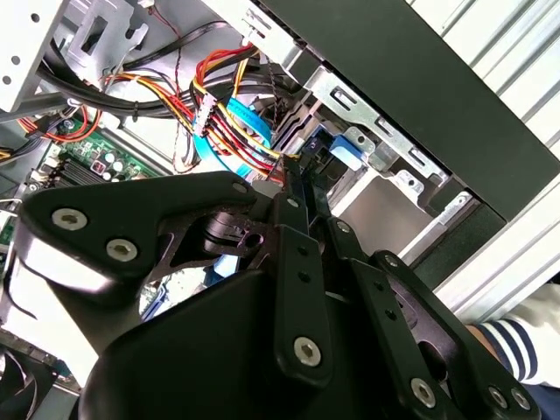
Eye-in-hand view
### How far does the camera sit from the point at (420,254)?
Looks like 18.2 centimeters.

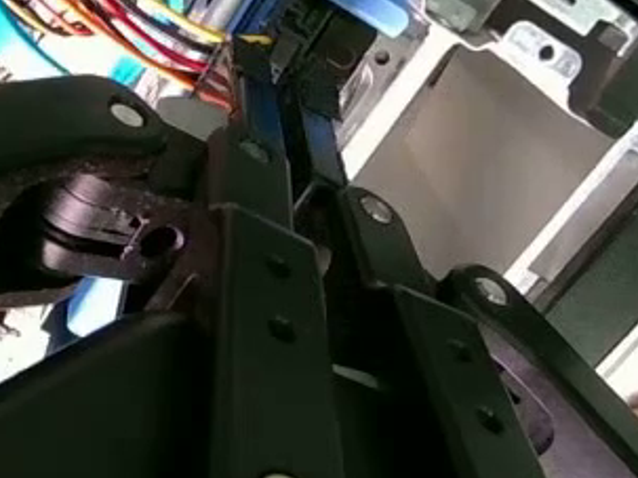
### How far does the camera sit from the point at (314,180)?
Looks like 13.3 centimeters.

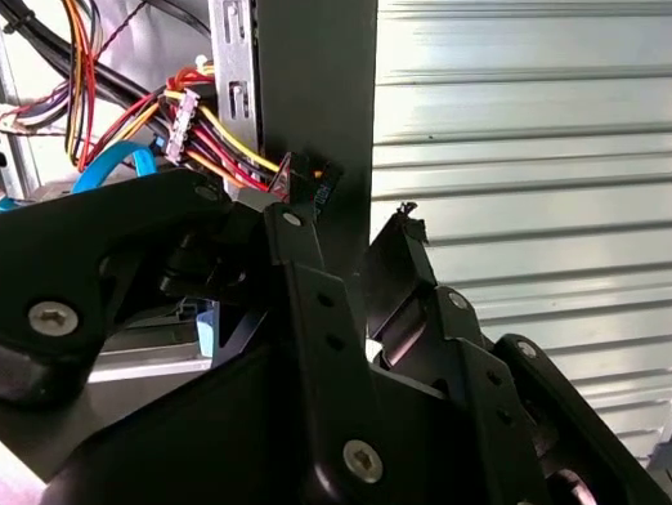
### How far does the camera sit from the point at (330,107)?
Looks like 15.9 centimeters.

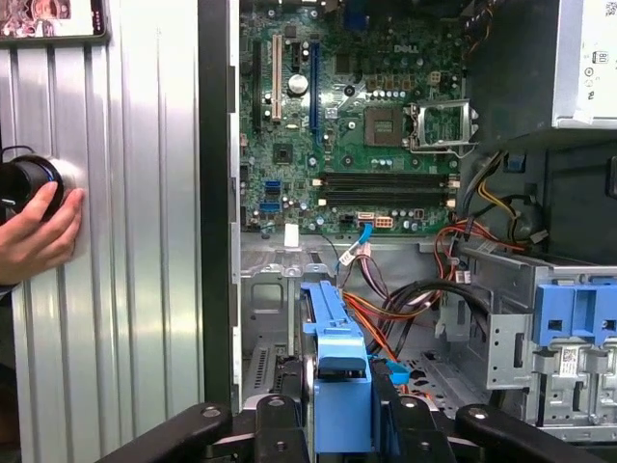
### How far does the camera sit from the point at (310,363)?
Looks like 14.4 centimeters.

